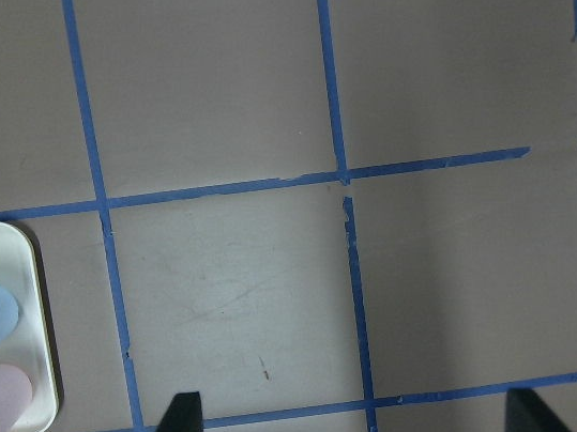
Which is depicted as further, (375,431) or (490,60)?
(375,431)

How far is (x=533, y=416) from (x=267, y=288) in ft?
1.27

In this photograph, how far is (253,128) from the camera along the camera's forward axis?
48.6 centimetres

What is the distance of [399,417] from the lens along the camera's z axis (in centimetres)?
51.0

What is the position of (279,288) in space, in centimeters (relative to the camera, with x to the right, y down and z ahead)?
(-0.9, 7.3, 50.1)

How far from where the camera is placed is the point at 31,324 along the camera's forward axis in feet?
1.67

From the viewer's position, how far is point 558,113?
474 millimetres

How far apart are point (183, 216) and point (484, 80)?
322 mm

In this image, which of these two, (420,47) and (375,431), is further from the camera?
(375,431)

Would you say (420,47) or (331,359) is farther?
(331,359)

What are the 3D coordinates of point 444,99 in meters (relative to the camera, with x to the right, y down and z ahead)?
(0.152, -0.113, 0.477)

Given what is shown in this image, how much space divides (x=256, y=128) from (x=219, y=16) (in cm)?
11.0

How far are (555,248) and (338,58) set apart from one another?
11.31 inches

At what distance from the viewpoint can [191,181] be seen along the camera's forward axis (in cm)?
49.3

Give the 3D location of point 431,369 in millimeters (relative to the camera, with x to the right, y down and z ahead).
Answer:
(148, 159, 504)

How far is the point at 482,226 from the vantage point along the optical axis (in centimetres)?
48.8

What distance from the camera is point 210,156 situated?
49.0cm

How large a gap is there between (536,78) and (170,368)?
465 millimetres

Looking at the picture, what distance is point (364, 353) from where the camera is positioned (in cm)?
50.5

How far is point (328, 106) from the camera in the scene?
18.95 inches

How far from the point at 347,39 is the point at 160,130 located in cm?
20.1
